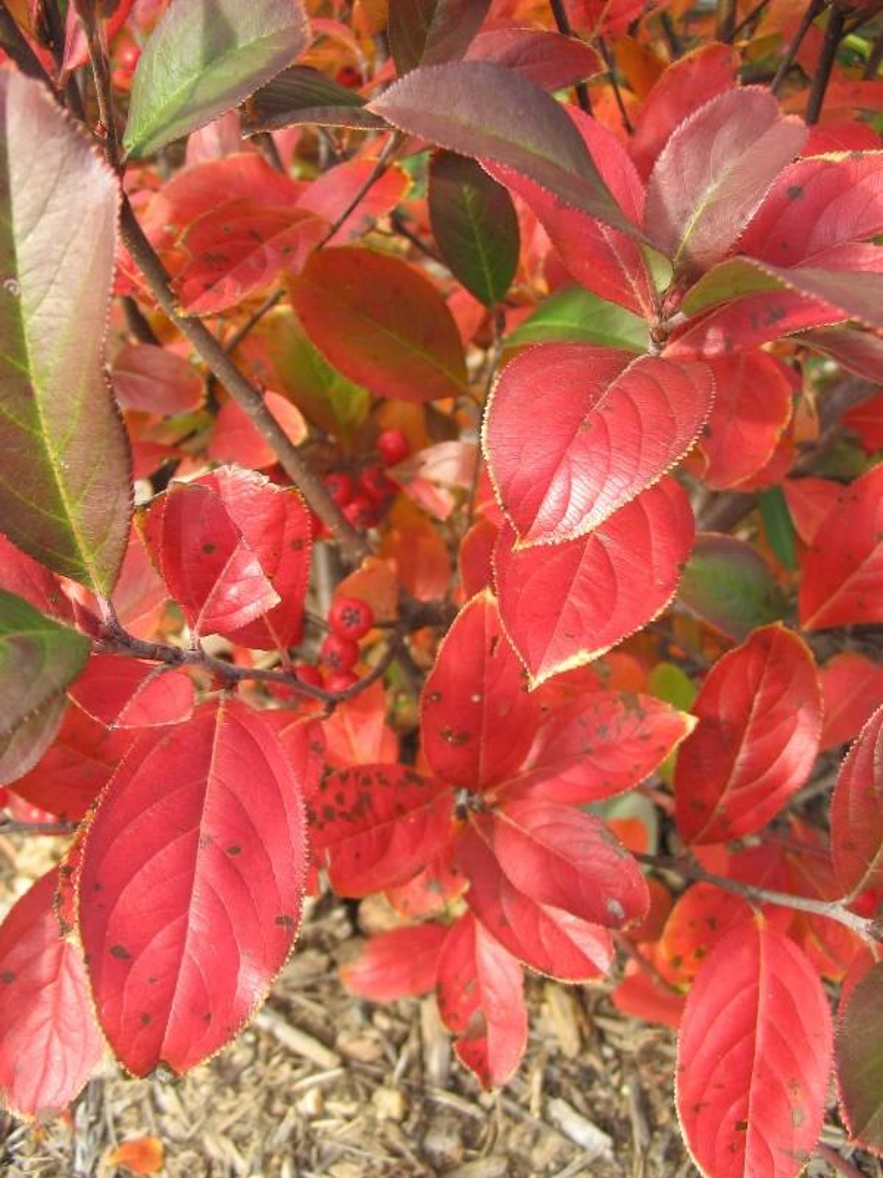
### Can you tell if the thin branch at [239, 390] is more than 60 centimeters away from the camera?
no

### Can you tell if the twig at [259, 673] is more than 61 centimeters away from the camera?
no

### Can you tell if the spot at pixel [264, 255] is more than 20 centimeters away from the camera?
yes

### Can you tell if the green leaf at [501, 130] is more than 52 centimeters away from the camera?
no

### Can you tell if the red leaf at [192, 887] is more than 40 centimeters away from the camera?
no

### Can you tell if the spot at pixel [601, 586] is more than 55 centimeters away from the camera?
no

